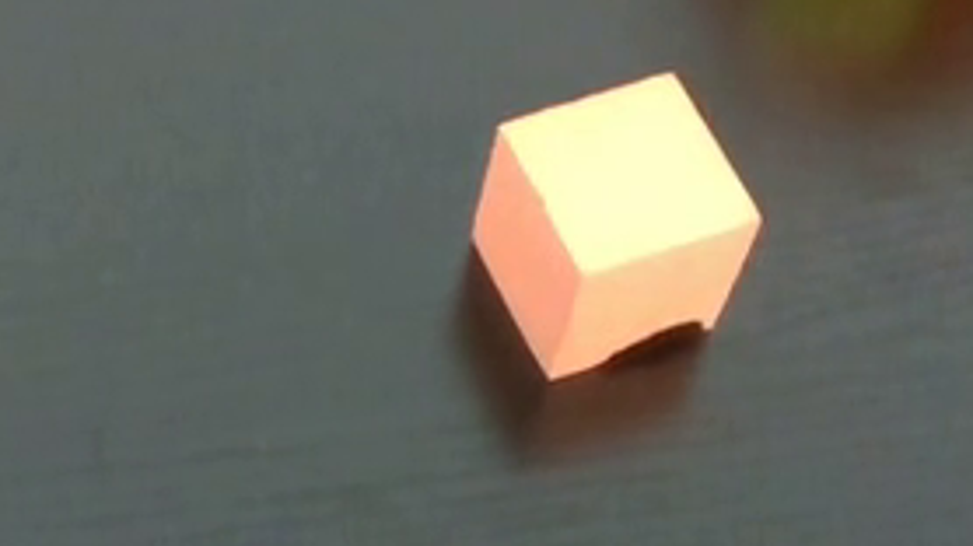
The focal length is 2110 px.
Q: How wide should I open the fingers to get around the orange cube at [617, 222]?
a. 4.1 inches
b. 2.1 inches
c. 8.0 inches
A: b. 2.1 inches
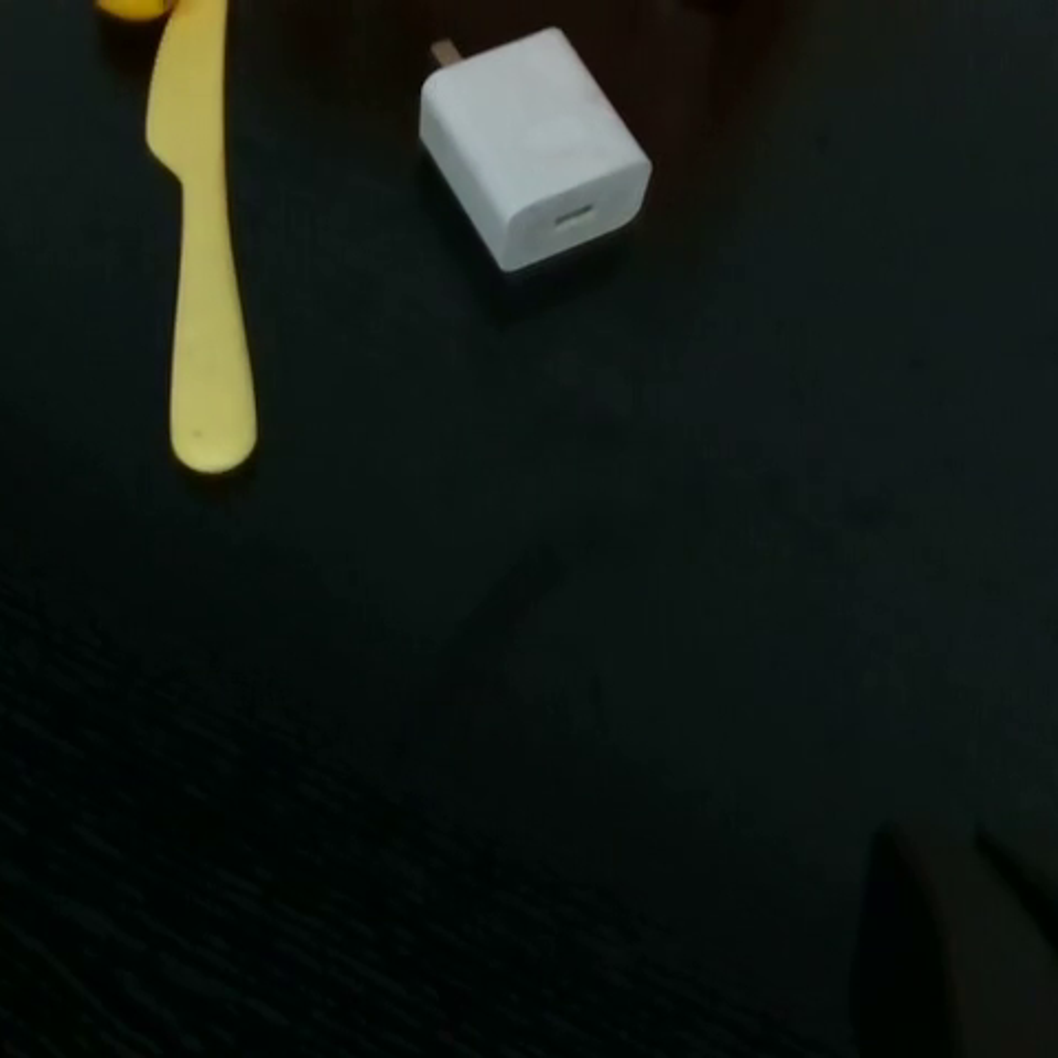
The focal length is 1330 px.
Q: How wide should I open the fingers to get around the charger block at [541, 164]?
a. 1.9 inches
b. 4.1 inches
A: a. 1.9 inches
